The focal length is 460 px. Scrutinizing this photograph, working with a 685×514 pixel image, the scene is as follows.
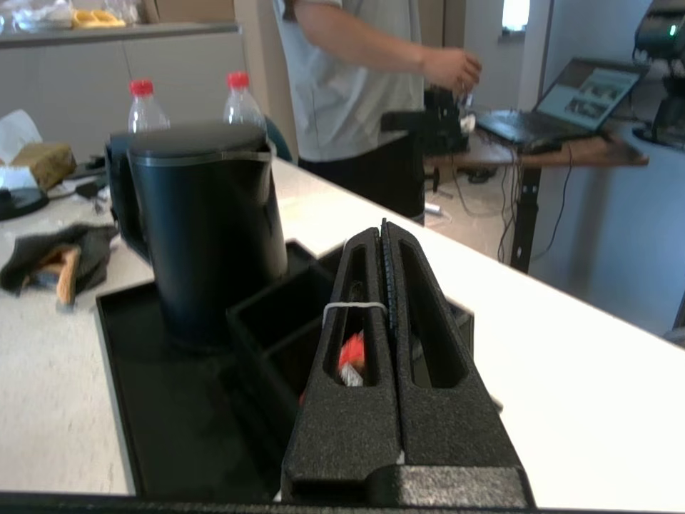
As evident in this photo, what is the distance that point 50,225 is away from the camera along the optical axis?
2.483 feet

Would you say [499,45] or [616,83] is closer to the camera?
[616,83]

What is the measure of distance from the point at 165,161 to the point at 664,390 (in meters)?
0.420

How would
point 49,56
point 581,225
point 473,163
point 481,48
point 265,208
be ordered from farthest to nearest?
point 481,48
point 49,56
point 581,225
point 473,163
point 265,208

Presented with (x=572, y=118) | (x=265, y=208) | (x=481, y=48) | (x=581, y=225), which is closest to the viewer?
(x=265, y=208)

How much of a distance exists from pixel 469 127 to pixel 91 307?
1078 mm

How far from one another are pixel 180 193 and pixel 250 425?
0.614 feet

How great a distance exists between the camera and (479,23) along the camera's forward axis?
287.1cm

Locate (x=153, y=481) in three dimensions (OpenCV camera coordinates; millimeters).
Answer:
(-127, 150, 305)

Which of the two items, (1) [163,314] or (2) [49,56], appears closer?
(1) [163,314]

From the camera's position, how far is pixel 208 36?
6.375ft

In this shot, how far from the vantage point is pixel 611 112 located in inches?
43.61

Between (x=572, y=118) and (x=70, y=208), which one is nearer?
(x=70, y=208)

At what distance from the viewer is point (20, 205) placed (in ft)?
2.621

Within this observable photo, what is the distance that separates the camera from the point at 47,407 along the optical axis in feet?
1.253

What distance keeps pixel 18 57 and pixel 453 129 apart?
1.642m

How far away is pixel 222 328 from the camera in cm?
41.8

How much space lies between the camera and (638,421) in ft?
1.061

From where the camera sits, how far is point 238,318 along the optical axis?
375 millimetres

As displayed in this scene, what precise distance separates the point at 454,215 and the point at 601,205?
120.2cm

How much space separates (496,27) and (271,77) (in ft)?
5.401

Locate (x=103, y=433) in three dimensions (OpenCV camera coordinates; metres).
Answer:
(-0.185, 0.136, 0.352)

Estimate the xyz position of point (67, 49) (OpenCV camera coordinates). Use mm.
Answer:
(-1059, -798, 1751)
